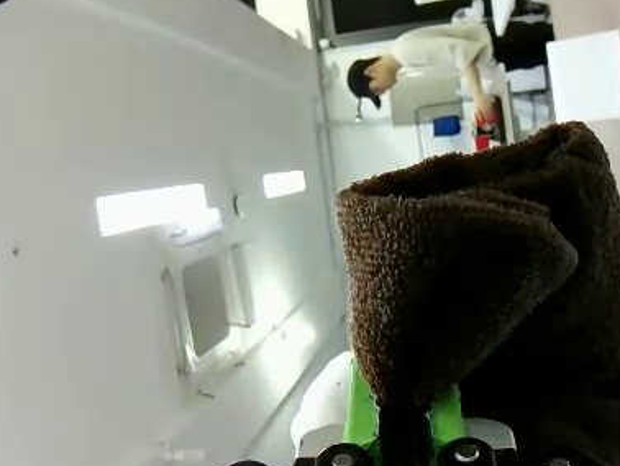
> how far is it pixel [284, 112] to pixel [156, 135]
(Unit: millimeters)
2288mm
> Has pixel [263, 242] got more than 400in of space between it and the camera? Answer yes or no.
No
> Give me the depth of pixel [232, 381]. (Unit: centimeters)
365.6cm
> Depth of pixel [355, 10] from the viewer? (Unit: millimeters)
6740mm
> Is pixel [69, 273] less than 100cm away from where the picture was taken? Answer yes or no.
No
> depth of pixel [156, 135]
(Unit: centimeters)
323.9cm
